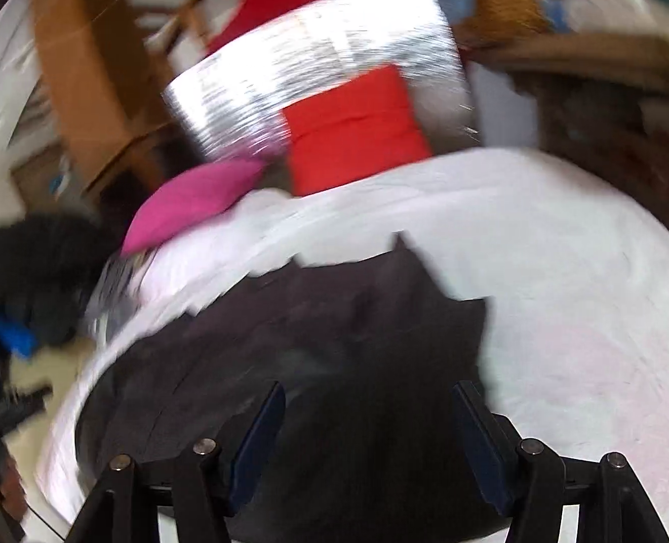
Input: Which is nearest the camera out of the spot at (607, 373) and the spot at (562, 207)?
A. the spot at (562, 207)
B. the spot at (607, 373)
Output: B. the spot at (607, 373)
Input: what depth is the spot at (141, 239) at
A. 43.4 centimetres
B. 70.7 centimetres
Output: B. 70.7 centimetres
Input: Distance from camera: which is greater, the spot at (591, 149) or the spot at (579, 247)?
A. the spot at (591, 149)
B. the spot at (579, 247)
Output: A. the spot at (591, 149)
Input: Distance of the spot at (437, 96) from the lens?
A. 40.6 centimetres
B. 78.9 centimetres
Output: B. 78.9 centimetres
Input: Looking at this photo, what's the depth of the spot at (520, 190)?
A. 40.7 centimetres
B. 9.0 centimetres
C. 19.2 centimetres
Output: A. 40.7 centimetres
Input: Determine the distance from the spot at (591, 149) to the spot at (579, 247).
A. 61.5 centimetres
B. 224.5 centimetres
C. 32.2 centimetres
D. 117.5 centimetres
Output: A. 61.5 centimetres
